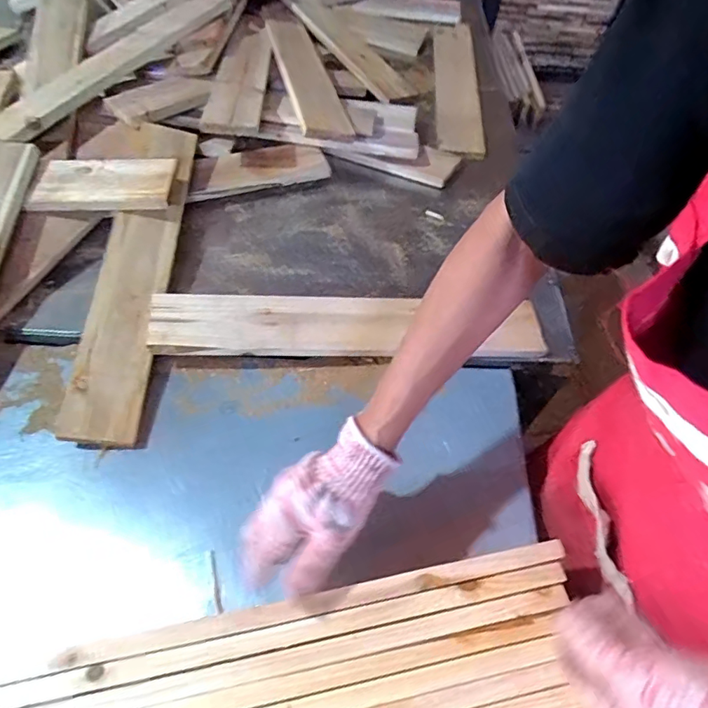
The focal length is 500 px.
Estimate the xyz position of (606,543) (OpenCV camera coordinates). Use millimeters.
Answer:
(228, 172, 456)

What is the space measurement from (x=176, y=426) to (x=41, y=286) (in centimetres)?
29.1

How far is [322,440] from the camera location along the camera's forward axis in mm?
586

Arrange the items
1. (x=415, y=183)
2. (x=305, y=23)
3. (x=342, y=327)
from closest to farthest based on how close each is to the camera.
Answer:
(x=342, y=327) < (x=415, y=183) < (x=305, y=23)

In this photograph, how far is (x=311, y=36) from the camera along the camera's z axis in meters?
1.002

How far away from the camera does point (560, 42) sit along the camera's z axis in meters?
1.845

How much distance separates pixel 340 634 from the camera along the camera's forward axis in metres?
0.410

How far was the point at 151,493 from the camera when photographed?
0.541 meters

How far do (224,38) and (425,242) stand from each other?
0.515 metres

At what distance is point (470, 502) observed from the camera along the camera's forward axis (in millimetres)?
557

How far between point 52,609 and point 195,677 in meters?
0.191

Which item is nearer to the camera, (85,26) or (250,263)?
(250,263)

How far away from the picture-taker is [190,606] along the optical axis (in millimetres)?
479

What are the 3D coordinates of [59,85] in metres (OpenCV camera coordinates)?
(-0.444, -0.404, 0.758)

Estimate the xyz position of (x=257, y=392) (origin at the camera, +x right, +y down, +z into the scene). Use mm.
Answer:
(-118, 48, 616)

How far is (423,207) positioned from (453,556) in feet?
1.716

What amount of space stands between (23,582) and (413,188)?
74.1 centimetres

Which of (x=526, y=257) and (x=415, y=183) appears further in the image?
(x=415, y=183)

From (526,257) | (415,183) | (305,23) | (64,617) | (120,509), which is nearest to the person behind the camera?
(526,257)

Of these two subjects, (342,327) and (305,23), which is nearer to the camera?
(342,327)

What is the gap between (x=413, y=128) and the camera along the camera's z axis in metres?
0.875

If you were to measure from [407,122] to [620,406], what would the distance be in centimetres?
62.8

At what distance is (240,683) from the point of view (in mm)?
389
